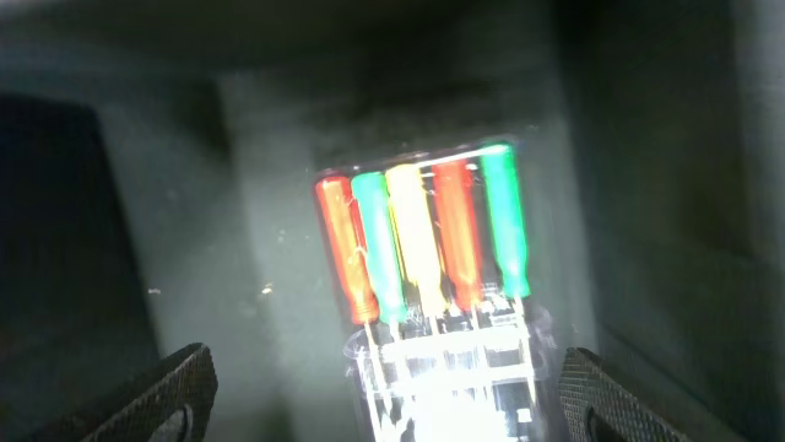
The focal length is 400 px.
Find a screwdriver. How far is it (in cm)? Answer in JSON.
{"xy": [334, 190], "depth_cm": 13.8}
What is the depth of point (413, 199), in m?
0.136
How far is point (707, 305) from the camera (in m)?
0.084
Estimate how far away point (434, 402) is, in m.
0.155
